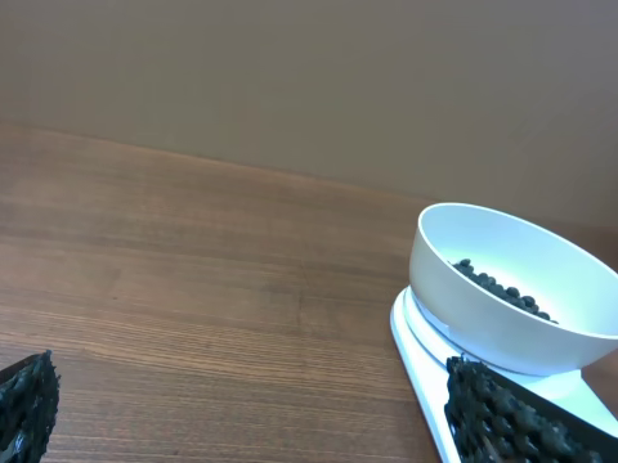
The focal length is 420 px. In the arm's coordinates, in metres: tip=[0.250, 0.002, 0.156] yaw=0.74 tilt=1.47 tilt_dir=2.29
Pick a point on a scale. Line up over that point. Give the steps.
Scale: at (424, 346)
Spot straight below the gripper: below the image
Error right in the image ≈ 0.157 m
Error up in the image ≈ 0.167 m
Image right, in the arm's axes = (cos(yaw), sin(yaw)) = (cos(0.74), sin(0.74)) = (0.738, 0.674)
Image up, in the arm's axes = (-sin(yaw), cos(yaw)) = (-0.674, 0.738)
Move = error right × image right + error up × image up = 0.157 × (0.738, 0.674) + 0.167 × (-0.674, 0.738) = (0.003, 0.229) m
Goal = tip + move = (0.250, 0.002) + (0.003, 0.229) = (0.253, 0.231) m
Length of the move = √(0.003² + 0.229²) = 0.229 m
Lined up before the move (within 0.02 m)? 0.229 ≥ 0.02, so no
